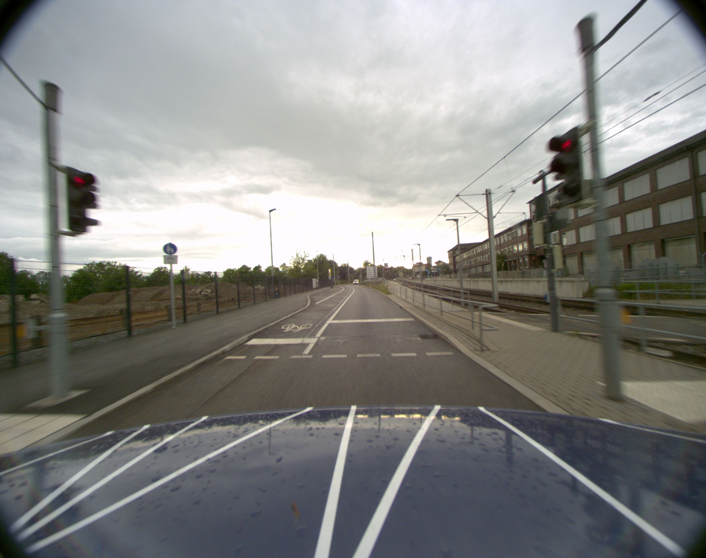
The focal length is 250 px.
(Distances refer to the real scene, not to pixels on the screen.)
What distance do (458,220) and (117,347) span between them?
1369 centimetres

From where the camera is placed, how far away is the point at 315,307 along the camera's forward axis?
15.2 m

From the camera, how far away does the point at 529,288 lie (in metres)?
19.5

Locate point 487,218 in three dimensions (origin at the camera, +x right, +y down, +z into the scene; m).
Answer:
(8.78, -4.21, 16.40)

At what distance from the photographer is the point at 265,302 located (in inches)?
740

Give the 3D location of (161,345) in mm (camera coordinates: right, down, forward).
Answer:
(-5210, 1715, 6713)

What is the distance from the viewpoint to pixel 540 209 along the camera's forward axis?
672cm

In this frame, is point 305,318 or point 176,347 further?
point 305,318

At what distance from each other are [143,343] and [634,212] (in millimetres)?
52415

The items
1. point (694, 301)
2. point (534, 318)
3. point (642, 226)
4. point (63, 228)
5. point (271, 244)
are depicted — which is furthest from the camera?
point (642, 226)

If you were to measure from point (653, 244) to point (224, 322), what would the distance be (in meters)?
49.2

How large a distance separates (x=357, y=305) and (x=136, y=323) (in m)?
10.8

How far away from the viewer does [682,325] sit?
23.1 ft

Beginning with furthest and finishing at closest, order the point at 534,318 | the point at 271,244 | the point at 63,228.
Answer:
the point at 271,244, the point at 534,318, the point at 63,228

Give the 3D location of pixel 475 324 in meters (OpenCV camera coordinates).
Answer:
(4.22, 1.47, 8.62)

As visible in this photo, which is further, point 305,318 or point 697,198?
point 697,198

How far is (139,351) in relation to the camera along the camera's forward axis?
20.2 feet

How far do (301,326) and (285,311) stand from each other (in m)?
4.41

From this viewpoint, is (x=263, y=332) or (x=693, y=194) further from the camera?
(x=693, y=194)

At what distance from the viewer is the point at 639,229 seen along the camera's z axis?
33.0 meters

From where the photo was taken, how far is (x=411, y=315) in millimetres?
10040

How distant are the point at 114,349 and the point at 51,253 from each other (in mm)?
4427

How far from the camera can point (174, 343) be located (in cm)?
684
